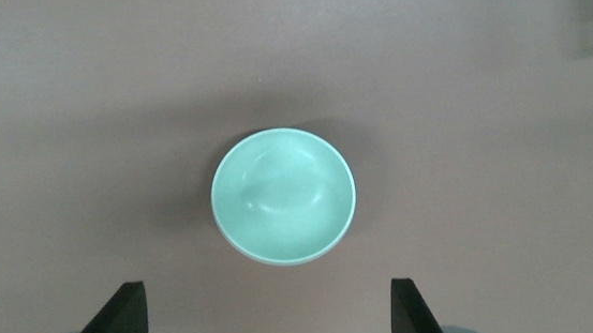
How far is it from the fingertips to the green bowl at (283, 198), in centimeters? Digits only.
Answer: 25.1
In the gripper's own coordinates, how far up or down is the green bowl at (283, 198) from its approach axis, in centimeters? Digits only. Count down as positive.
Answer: 3.1
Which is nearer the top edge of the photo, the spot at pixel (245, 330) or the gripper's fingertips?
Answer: the gripper's fingertips
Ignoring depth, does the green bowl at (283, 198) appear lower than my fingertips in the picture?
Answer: no
